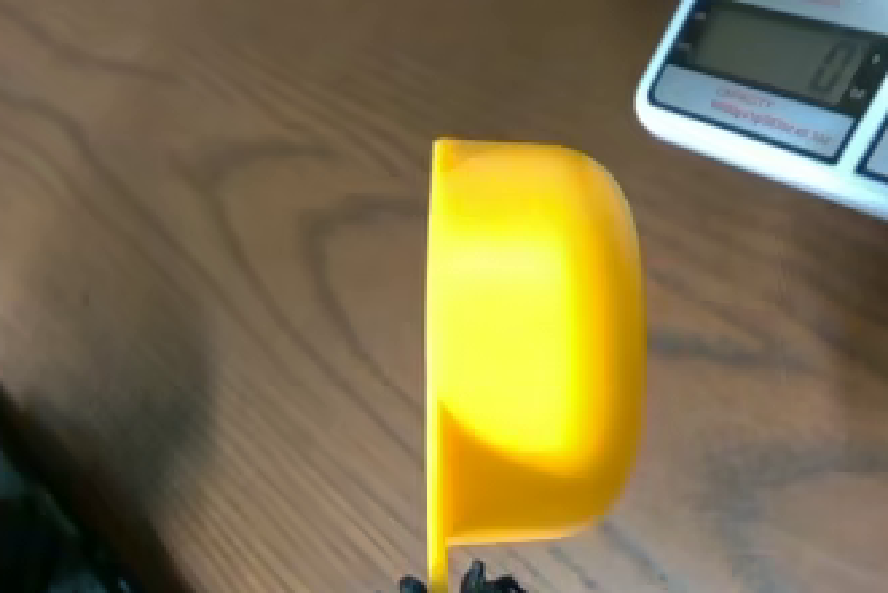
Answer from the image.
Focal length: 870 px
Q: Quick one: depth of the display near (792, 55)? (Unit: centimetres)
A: The display near (792, 55) sits about 25.8 cm away.
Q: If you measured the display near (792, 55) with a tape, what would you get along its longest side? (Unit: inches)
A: It comes to about 1.9 in.
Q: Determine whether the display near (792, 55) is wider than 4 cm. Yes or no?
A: No.
